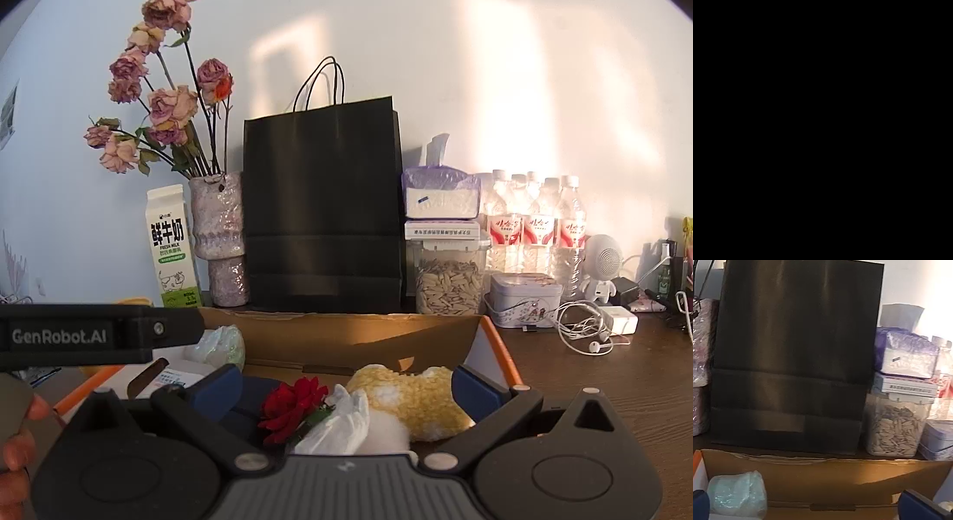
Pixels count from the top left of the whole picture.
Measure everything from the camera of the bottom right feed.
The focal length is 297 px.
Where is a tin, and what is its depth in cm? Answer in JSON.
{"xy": [949, 440], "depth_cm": 49.1}
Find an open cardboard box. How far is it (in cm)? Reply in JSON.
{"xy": [846, 472], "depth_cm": 33.9}
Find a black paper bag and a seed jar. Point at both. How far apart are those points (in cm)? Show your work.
Black paper bag: at (794, 353), depth ≈ 45.7 cm
Seed jar: at (896, 429), depth ≈ 49.4 cm
Difference in the image plane ≈ 21.0 cm
Depth difference = 49.4 − 45.7 = 3.7 cm
Total distance = √(difference in the image plane² + depth difference²) = √(21.0² + 3.7²) = 21.3 cm
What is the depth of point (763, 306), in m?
0.434
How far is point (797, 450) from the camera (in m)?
0.501
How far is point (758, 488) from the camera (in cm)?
28.6
